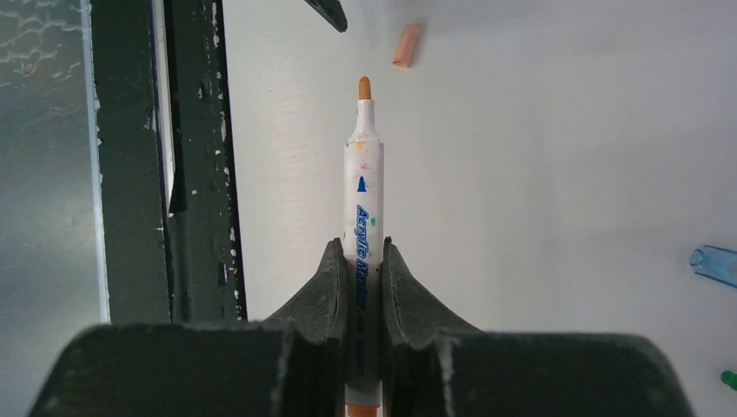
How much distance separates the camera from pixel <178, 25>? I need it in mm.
Roughly 318mm from the viewpoint.
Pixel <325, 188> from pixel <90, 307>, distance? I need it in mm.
It's about 231mm.
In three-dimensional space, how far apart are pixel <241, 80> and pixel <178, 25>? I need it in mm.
I get 78mm.
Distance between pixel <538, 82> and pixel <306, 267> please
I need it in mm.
It's about 220mm.
